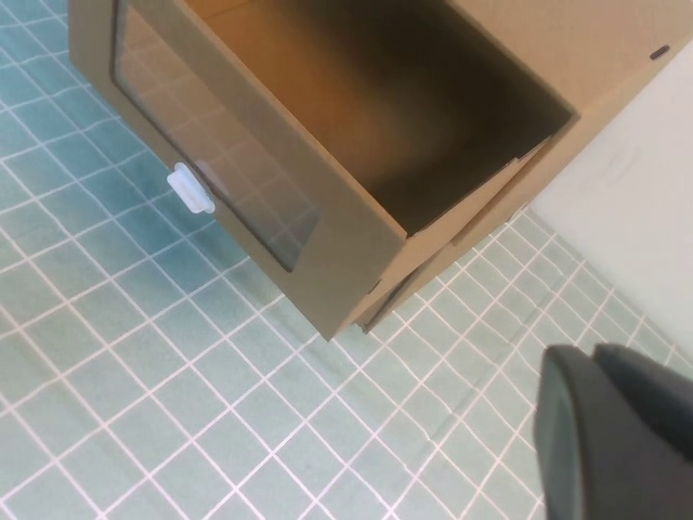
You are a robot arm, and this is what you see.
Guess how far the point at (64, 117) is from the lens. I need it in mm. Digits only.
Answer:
609
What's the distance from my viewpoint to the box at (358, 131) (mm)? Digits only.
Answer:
551
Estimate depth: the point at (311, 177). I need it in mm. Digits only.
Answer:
350
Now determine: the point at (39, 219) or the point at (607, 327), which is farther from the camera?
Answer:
point at (607, 327)
